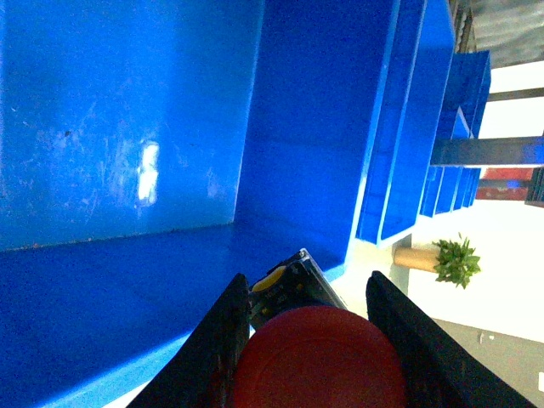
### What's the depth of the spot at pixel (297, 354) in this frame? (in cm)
7.0 cm

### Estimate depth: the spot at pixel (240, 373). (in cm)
7.1 cm

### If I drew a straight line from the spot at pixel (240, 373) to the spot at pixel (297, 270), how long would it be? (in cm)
3.8 cm

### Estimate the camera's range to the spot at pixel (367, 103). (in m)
0.356 m

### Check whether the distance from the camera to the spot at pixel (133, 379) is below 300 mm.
yes

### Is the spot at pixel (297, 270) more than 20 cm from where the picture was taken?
no

